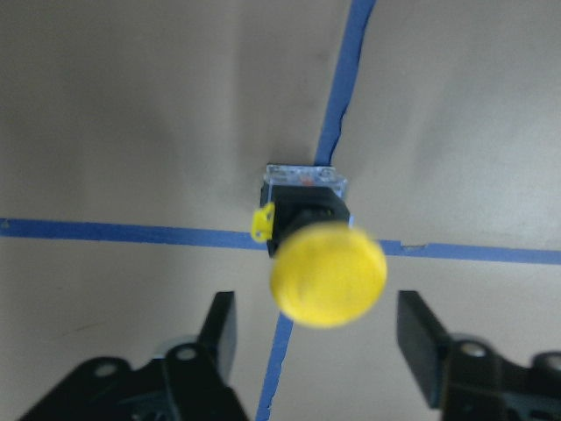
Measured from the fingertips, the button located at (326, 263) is 0.039 m away.
